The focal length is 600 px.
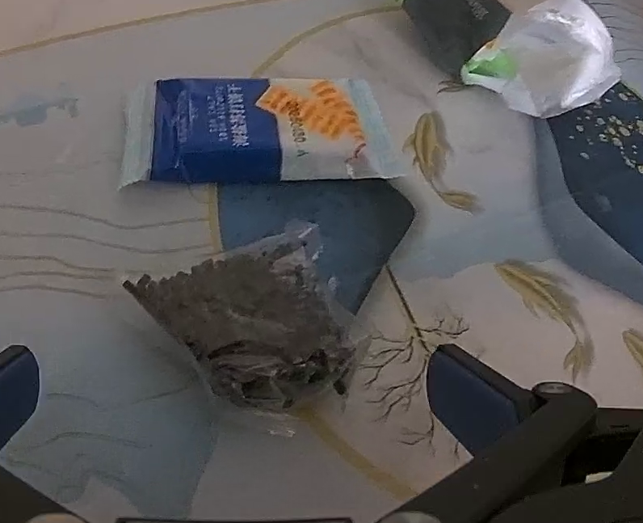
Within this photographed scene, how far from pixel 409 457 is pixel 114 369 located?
90mm

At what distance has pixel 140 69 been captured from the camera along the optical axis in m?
0.230

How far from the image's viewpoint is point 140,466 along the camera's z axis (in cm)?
15.4

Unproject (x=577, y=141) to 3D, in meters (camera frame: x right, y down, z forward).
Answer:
(0.120, -0.052, 0.258)

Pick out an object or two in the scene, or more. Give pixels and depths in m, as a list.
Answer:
- white plastic bag [556, 56]: 0.224 m
- dark pouch [455, 8]: 0.247 m

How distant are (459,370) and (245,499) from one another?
72mm

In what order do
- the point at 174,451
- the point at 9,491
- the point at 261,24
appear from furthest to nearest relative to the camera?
the point at 261,24 > the point at 174,451 > the point at 9,491

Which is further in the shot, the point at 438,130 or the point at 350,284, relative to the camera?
the point at 438,130

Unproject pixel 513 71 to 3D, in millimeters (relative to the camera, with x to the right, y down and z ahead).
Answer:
(83, -78, 239)

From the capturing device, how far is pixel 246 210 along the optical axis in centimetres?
20.4

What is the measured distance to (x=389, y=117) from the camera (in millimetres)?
241

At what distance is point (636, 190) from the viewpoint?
249 mm

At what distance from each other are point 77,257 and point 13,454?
0.220ft

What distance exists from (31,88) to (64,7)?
5.6 cm

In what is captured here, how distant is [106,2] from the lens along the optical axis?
24.9 centimetres

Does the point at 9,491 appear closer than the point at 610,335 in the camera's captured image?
Yes

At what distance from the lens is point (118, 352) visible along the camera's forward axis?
170 mm

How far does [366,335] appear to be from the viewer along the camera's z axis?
0.189 m
